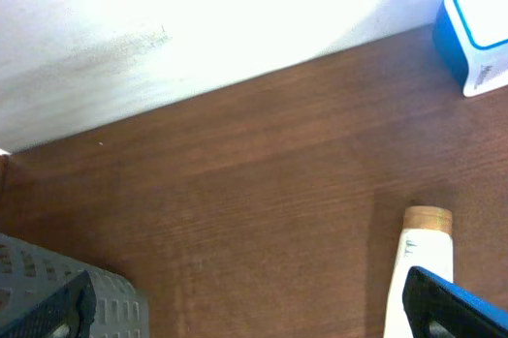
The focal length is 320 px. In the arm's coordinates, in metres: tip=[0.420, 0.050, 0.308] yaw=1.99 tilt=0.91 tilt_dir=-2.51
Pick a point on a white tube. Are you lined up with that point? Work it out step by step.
White tube: pixel (426, 241)
Spot straight below the gripper: (319, 309)
Offset right in the picture ≈ 0.120 m
Offset up in the picture ≈ 0.065 m
Picture right, in the arm's axes = (cos(yaw), sin(yaw)) = (cos(1.99), sin(1.99)) = (-0.407, 0.913)
Picture up, in the arm's axes = (-sin(yaw), cos(yaw)) = (-0.913, -0.407)
Move = offset right * picture right + offset up * picture up = 0.120 * (-0.407, 0.913) + 0.065 * (-0.913, -0.407) = (-0.108, 0.083) m
New position = tip + move = (0.420, 0.050) + (-0.108, 0.083) = (0.312, 0.133) m
Distance to move = sqrt((-0.108)^2 + 0.083^2) = 0.136 m
Lined up (within 0.02 m)? 0.136 >= 0.02, so no
